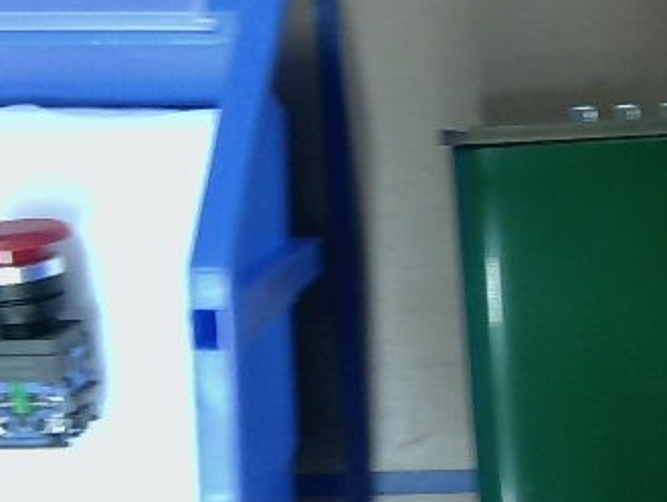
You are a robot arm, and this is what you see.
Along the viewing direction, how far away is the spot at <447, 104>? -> Somewhere near 363 millimeters.
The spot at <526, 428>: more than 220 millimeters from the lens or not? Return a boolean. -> True
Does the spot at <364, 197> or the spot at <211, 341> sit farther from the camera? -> The more distant is the spot at <364, 197>.
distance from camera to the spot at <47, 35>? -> 319 millimeters.
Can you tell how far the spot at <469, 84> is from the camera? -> I'd say 360 millimeters.
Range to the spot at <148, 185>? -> 356 millimeters from the camera.
